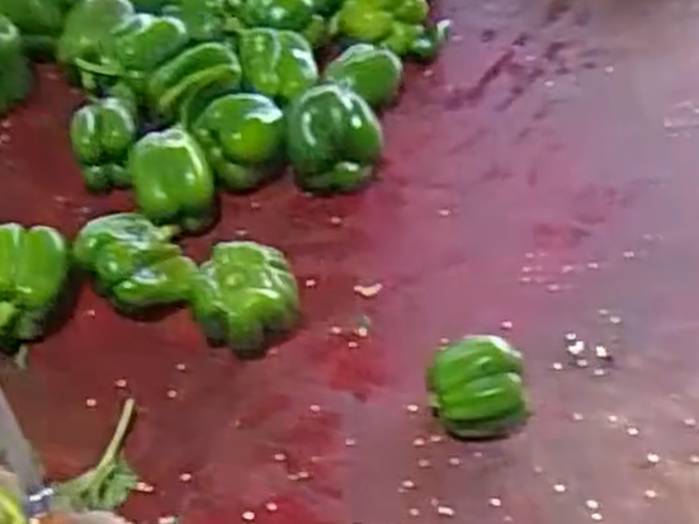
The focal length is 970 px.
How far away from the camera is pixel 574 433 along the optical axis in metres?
0.65

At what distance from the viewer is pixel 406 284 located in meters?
0.74

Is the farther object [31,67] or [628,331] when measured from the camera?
[31,67]

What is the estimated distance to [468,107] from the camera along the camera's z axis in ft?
2.86

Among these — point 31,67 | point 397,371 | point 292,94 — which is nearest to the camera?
point 397,371

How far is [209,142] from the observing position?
0.81 meters

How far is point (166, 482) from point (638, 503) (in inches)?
12.04

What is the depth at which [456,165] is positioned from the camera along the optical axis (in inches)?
32.38

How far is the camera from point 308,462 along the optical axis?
63.8cm

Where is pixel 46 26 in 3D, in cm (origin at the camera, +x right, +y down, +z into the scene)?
(-28.3, -22.0, 92.4)

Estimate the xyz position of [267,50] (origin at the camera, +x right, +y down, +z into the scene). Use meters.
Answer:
(-0.071, -0.181, 0.847)

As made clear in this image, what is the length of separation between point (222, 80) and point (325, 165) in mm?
113

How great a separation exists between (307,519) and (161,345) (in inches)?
7.39

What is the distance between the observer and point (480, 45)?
0.96 metres

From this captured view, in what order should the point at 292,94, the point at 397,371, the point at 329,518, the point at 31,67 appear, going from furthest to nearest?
the point at 31,67 → the point at 292,94 → the point at 397,371 → the point at 329,518

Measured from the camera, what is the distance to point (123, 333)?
2.396ft

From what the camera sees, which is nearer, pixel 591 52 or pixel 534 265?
pixel 534 265

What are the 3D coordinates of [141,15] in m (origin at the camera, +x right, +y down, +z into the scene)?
(-0.189, -0.223, 0.901)

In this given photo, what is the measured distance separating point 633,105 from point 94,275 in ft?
1.62

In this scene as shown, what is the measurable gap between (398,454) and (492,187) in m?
0.27

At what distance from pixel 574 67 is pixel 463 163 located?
0.18 m

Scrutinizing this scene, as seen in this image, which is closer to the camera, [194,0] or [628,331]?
[628,331]

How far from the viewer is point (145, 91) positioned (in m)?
0.85
